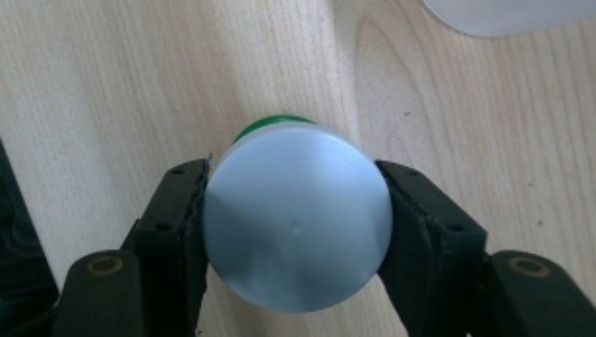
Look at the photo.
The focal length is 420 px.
Operator: Could you estimate how much farther the surface at (24, 299) is from the camera than the surface at (101, 179)?
Robot: 135 millimetres
